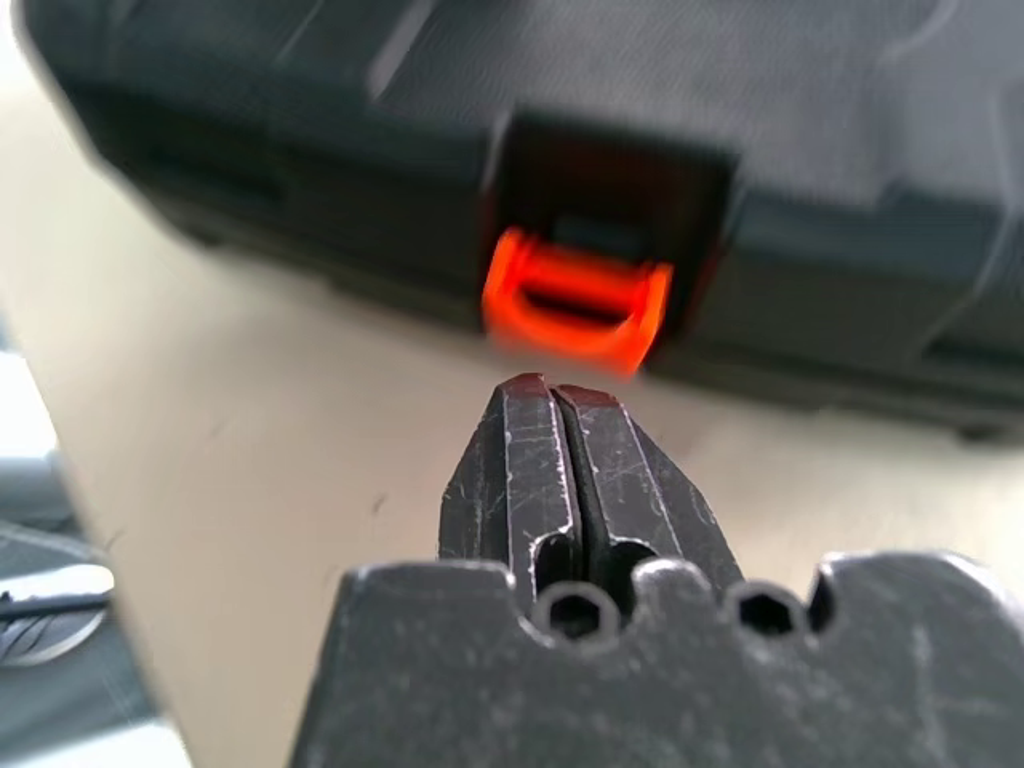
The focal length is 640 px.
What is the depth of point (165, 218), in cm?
14.4
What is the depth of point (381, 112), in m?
0.10
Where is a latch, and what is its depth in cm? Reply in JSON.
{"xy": [578, 304], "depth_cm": 10.9}
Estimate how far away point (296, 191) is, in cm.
11.5
